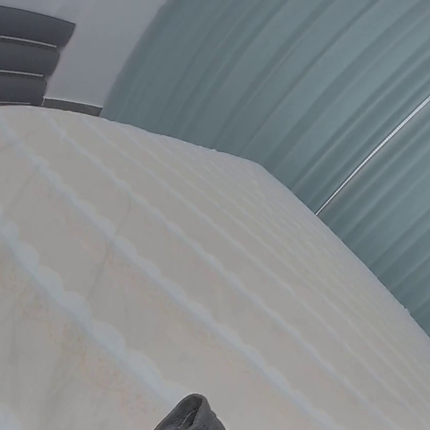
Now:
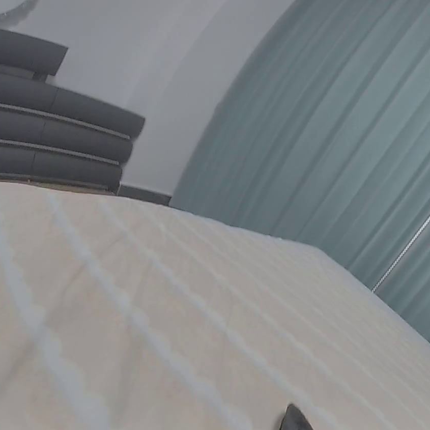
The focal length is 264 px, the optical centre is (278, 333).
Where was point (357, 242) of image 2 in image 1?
[304, 160]
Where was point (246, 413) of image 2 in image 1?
[121, 330]
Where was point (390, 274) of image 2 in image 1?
[336, 196]
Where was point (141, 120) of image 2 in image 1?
[70, 26]
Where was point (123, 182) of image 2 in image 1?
[47, 97]
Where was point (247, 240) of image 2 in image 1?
[170, 148]
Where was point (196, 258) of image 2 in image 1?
[95, 162]
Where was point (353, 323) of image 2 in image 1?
[284, 240]
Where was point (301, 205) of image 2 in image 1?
[245, 118]
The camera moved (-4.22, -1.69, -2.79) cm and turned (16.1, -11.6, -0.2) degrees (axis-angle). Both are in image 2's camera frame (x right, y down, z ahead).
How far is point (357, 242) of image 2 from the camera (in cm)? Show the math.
In image 1: (304, 160)
Lens distortion: too large to triangulate
Estimated depth ≈ 138.5 cm
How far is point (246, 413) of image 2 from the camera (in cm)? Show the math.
In image 1: (121, 330)
Lens distortion: too large to triangulate
Estimated depth ≈ 18.9 cm
